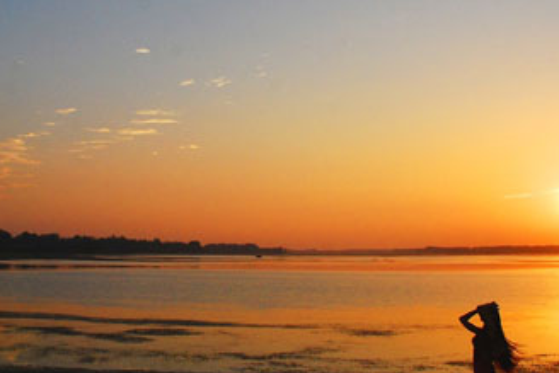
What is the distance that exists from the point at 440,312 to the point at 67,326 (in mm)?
20484

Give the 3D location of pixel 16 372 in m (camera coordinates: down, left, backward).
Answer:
(4.95, 7.03, -23.56)

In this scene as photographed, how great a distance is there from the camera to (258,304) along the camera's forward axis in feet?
172

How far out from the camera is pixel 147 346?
97.9 feet

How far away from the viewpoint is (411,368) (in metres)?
25.8

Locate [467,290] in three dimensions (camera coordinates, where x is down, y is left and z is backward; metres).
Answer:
(8.17, -14.80, -72.18)

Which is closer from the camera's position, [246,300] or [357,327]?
[357,327]

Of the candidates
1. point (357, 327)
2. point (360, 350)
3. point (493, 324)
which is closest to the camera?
point (493, 324)

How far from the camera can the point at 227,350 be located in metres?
29.5

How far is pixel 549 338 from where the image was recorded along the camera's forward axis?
116 feet

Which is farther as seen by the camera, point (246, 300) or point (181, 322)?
point (246, 300)

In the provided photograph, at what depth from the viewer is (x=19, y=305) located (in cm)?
4632

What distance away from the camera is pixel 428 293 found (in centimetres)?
6626

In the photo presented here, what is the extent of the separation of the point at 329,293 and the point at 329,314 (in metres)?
18.8

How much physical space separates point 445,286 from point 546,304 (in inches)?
805

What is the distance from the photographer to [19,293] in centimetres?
5595

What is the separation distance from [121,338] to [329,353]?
7984mm

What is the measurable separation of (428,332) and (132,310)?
52.8 ft

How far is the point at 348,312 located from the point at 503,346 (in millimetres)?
33666

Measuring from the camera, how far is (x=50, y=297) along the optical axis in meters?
53.8

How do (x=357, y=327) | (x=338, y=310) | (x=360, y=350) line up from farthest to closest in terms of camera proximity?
(x=338, y=310) > (x=357, y=327) > (x=360, y=350)

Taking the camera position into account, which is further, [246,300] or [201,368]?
[246,300]

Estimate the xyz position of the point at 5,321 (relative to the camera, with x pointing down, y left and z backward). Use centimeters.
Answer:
(576, 1169, -3757)
